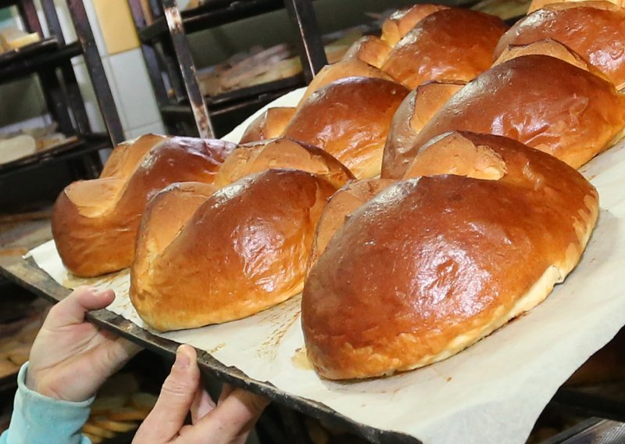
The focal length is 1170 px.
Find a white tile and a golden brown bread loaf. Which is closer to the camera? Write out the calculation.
White tile: pixel (133, 89), depth ~ 242.2 cm
Golden brown bread loaf: pixel (444, 259), depth ~ 90.4 cm
Depths: 90.4 < 242.2
Closer: golden brown bread loaf
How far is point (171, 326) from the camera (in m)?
1.131
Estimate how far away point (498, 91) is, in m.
1.072
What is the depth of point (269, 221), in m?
1.106
